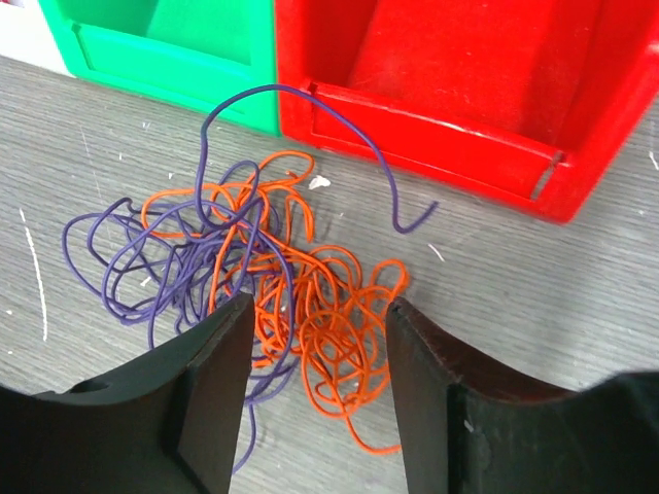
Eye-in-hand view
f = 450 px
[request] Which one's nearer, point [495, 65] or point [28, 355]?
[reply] Point [495, 65].
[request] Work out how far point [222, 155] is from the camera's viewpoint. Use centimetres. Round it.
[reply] 23 cm.
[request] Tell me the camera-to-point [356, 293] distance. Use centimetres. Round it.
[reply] 20 cm.
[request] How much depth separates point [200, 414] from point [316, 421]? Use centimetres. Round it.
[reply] 12 cm.
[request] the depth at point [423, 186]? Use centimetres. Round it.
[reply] 20 cm.
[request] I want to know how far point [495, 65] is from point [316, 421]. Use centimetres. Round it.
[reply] 18 cm.
